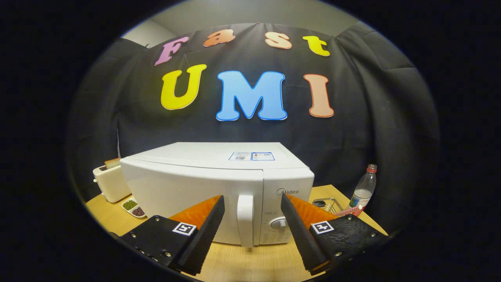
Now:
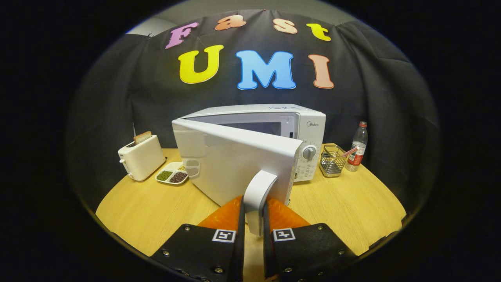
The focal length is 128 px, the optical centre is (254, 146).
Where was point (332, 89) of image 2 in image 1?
[332, 117]
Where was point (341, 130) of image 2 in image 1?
[341, 167]
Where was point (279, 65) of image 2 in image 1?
[267, 89]
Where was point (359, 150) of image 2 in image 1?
[363, 202]
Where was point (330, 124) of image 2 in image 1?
[328, 161]
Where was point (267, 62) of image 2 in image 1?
[252, 86]
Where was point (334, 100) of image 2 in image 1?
[334, 131]
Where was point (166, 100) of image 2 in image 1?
[147, 124]
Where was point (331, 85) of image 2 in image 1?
[330, 113]
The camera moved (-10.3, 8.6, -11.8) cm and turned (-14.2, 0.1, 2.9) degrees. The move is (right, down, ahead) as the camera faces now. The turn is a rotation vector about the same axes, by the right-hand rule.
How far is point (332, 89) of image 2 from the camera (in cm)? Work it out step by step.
Match in image 1: (332, 117)
Lens distortion: too large to triangulate
Estimated depth: about 64.9 cm
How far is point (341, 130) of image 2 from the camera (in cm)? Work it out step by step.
Match in image 1: (341, 167)
Lens distortion: too large to triangulate
Estimated depth: about 73.0 cm
